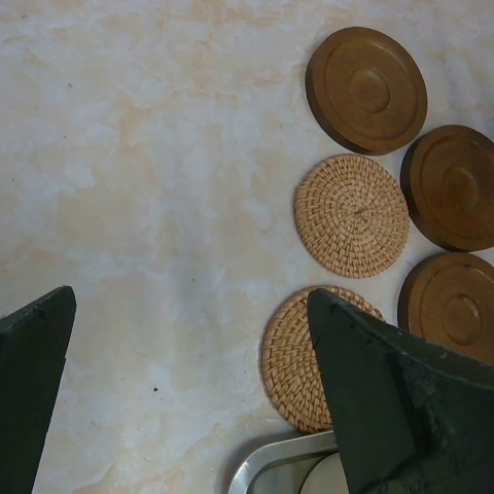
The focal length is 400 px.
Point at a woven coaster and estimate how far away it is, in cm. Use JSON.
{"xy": [349, 205], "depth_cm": 30.9}
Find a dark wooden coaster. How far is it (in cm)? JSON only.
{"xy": [456, 298], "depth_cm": 31.6}
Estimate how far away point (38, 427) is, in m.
0.116
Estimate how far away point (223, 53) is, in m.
0.311
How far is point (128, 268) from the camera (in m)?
0.268
